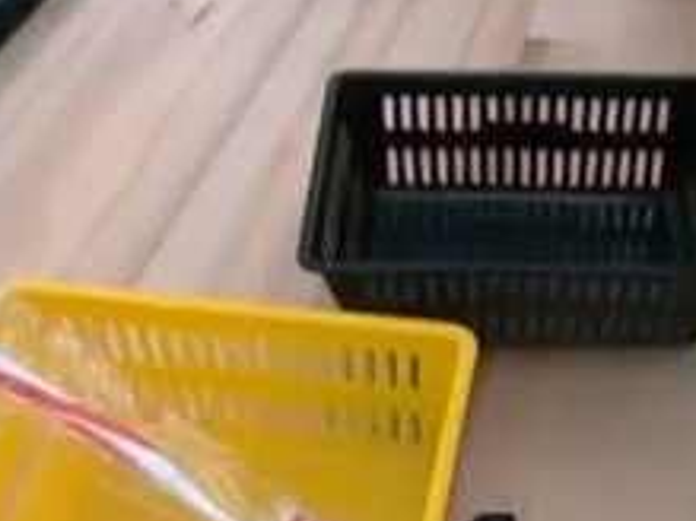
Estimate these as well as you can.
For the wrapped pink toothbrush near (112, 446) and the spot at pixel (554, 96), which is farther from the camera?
The spot at pixel (554, 96).
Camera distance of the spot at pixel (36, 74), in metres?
~0.532 metres.
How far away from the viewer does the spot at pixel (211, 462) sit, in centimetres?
~31.5 centimetres.
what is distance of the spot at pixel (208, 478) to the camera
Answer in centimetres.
~31.1 centimetres.
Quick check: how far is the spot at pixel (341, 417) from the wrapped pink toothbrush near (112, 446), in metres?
~0.073 metres.
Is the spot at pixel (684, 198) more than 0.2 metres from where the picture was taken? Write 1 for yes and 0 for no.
1
